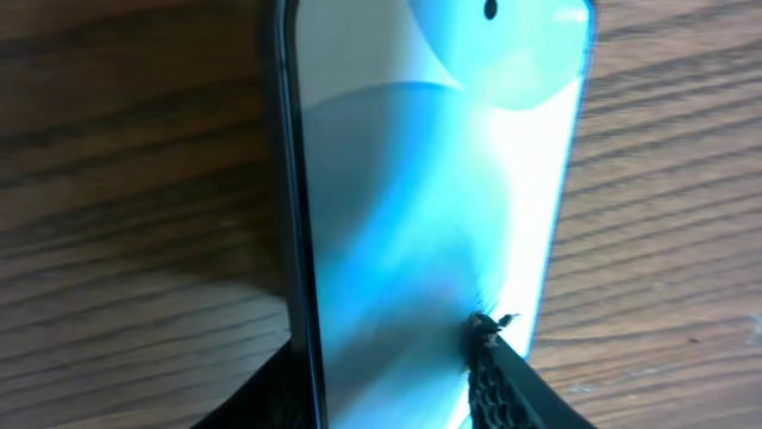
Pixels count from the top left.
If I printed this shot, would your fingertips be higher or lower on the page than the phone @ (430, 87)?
lower
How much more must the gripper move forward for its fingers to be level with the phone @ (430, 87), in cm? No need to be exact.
1
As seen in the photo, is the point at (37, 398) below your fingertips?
yes
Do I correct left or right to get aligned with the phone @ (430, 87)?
right
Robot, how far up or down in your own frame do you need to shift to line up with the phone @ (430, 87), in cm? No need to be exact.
6 up
